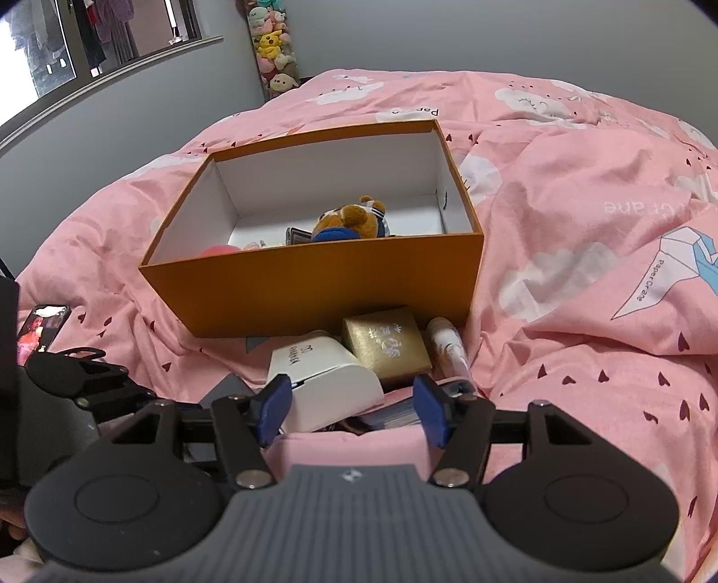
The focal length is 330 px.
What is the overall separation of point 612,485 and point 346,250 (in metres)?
0.220

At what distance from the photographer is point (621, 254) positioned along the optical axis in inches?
9.72

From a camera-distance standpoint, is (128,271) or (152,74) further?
(152,74)

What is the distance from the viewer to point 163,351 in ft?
1.121

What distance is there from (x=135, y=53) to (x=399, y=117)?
2.741m

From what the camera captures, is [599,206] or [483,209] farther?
[483,209]

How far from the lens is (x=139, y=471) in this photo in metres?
0.051

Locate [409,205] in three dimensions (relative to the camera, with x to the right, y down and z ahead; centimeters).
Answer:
(7.3, -12.8, 43.0)

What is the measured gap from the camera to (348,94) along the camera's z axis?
31.46 inches

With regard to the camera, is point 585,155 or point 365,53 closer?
point 585,155

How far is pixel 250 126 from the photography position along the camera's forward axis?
0.773m

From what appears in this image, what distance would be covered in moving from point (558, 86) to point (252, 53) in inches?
77.65

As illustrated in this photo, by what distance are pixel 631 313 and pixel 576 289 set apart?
8.8 cm

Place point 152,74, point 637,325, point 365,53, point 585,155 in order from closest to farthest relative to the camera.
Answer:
point 637,325, point 585,155, point 152,74, point 365,53

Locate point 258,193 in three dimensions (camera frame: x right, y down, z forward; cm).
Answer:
(-13.5, -15.1, 44.4)

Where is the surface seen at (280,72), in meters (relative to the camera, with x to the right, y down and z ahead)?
(-0.507, -1.562, 1.871)

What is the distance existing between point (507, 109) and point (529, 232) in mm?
504

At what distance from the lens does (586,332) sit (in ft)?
0.713

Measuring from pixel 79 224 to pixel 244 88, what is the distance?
2.026 metres

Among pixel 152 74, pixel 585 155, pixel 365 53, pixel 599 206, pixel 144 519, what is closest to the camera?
pixel 144 519

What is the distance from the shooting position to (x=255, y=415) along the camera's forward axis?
0.090 meters

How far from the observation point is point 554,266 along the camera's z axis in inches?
11.55

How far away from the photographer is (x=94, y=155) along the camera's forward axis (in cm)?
106.0
